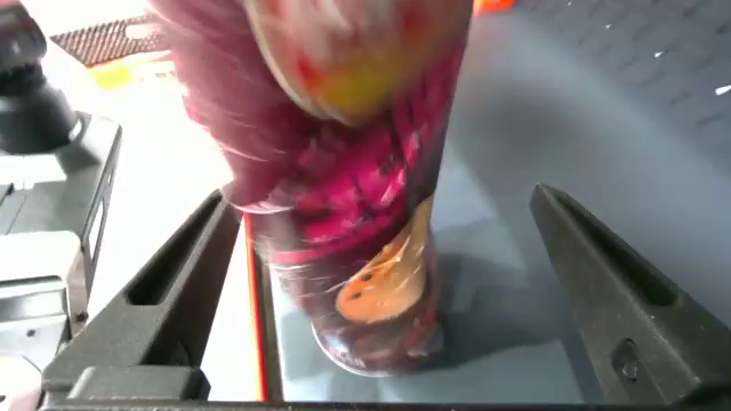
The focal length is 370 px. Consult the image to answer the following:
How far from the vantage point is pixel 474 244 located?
22.9 centimetres

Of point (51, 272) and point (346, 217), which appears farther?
point (51, 272)

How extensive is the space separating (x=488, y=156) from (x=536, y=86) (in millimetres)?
111

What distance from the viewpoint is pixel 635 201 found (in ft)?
0.794

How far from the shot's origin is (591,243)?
92 millimetres

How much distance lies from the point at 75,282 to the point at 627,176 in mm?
479

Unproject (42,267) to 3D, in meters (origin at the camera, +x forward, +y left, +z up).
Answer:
(0.343, 0.297, -0.058)

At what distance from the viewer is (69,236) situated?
0.366 m

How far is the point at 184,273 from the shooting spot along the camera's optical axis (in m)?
0.083

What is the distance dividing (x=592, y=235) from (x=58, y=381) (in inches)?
4.60

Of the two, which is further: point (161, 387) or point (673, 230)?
point (673, 230)

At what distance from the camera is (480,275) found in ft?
0.705

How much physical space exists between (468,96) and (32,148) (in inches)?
19.09

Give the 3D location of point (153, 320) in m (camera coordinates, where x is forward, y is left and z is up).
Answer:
(0.072, 0.041, -0.022)

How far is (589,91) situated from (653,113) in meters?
0.058

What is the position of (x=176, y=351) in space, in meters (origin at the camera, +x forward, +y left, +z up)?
(0.076, 0.038, -0.030)

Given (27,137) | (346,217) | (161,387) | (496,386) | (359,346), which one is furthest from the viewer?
(27,137)

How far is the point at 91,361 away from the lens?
6.4 cm

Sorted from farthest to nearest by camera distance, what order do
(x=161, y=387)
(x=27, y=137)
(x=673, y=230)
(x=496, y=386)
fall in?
1. (x=27, y=137)
2. (x=673, y=230)
3. (x=496, y=386)
4. (x=161, y=387)

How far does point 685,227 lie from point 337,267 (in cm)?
23.6

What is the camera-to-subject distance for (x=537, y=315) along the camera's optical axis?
7.76 inches

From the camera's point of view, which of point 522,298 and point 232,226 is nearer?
point 232,226

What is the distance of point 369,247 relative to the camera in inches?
4.13
